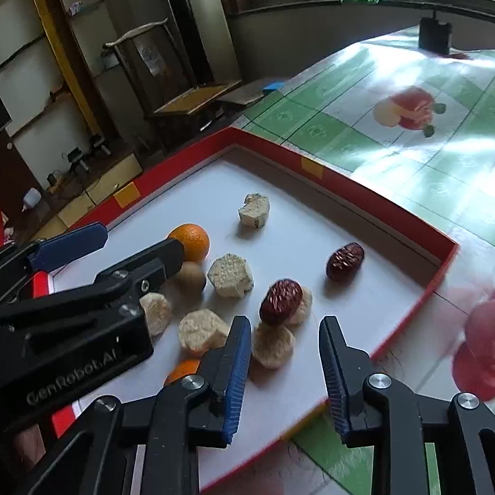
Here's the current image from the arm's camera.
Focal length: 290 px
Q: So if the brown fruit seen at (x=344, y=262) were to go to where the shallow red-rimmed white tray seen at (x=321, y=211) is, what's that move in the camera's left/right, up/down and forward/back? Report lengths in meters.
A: left: 0.008 m, up: 0.040 m, forward: 0.053 m
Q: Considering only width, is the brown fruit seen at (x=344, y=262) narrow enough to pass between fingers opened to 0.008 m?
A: nope
